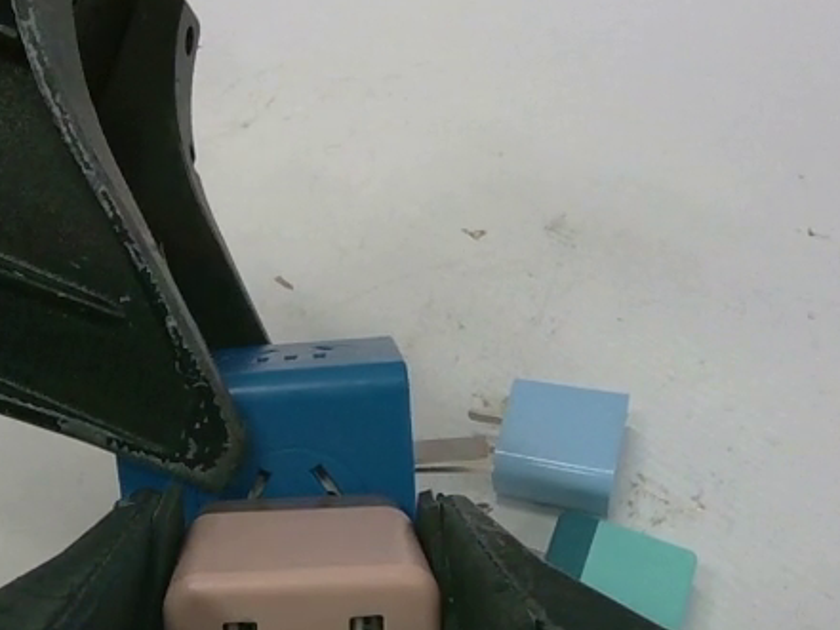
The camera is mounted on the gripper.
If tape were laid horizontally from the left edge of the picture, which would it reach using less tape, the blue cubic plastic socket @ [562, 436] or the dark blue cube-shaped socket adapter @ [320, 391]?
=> The dark blue cube-shaped socket adapter.
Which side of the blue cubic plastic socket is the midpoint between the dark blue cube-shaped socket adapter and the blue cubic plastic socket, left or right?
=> Left.
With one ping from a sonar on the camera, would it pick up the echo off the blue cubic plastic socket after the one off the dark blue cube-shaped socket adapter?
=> Yes.
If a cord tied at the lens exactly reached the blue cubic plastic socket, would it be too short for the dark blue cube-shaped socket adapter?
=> No.
